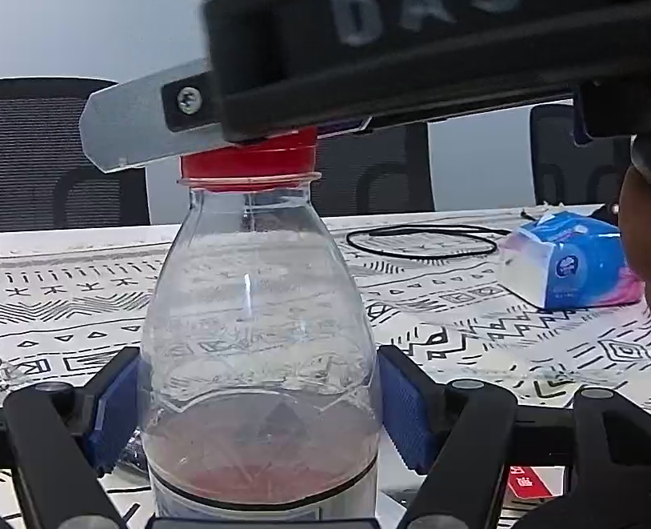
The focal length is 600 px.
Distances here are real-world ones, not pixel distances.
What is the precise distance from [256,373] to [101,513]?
0.052 metres

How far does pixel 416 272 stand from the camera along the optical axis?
2.310 feet

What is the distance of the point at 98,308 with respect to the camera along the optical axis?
52.2cm

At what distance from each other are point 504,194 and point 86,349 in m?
2.064

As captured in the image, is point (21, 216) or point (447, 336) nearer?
point (447, 336)

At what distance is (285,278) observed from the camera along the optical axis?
120 millimetres

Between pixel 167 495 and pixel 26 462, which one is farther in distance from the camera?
pixel 167 495

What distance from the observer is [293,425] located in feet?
0.381

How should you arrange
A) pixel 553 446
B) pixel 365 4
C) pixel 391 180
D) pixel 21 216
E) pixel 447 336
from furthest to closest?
1. pixel 391 180
2. pixel 21 216
3. pixel 447 336
4. pixel 553 446
5. pixel 365 4

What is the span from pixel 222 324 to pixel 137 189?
94.2 cm

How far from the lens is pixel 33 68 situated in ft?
4.788

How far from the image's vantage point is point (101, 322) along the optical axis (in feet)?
1.602

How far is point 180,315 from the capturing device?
0.118 metres

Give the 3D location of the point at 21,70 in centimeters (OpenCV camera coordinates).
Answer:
(-83.9, -53.3, 144.5)

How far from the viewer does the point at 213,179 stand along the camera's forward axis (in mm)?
118

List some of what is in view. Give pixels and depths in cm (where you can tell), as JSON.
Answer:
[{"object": "red cap", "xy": [249, 162], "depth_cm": 11.7}, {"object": "clear plastic bottle", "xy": [257, 342]}, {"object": "tissue pack", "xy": [573, 266], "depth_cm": 55.8}]

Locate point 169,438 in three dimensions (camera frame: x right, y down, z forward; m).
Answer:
(-0.032, 0.037, 0.118)

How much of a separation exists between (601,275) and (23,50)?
1541mm
